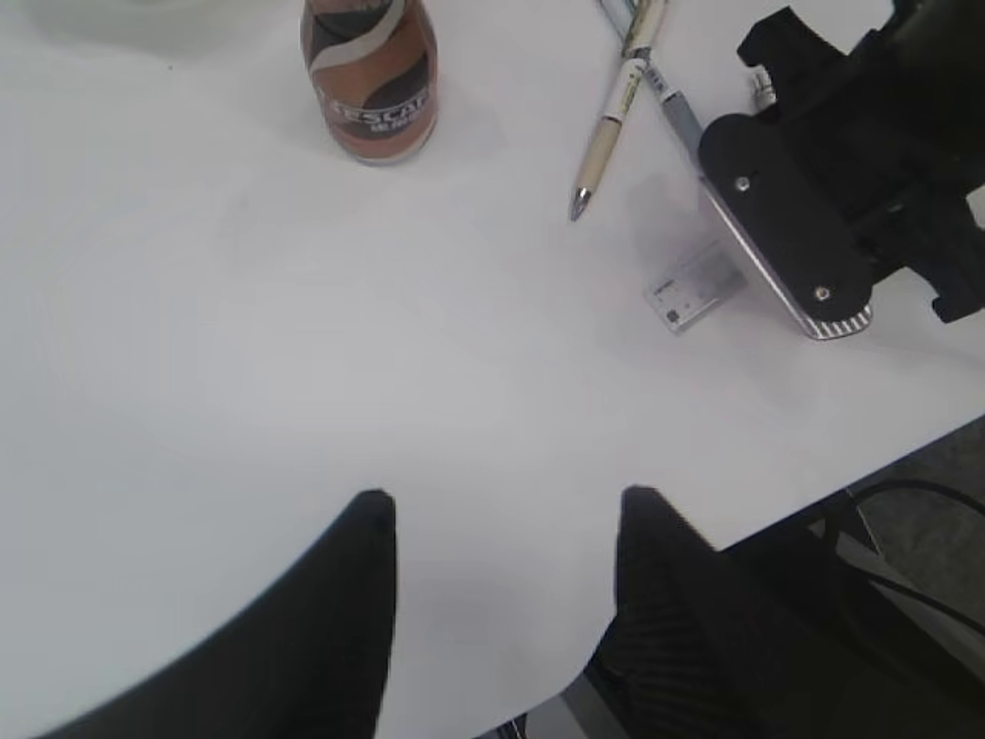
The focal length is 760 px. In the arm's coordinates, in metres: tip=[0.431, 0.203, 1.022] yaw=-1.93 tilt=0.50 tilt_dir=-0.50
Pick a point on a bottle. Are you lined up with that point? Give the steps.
Bottle: pixel (371, 50)
Going straight down, the gripper lands at: (460, 470)
Gap right in the image ≈ -0.040 m
Gap up in the image ≈ 0.166 m
Image right, in the arm's axes = (cos(yaw), sin(yaw)) = (cos(-1.93), sin(-1.93)) = (-0.352, -0.936)
Image up, in the arm's axes = (-sin(yaw), cos(yaw)) = (0.936, -0.352)
Move = gap right × image right + gap up × image up = -0.040 × (-0.352, -0.936) + 0.166 × (0.936, -0.352) = (0.169, -0.021) m
Target = tip + move = (0.431, 0.203) + (0.169, -0.021) = (0.600, 0.182) m
Distance to move = √(0.169² + (-0.021)²) = 0.170 m
Lined up (within 0.02 m)? 0.170 ≥ 0.02, so no
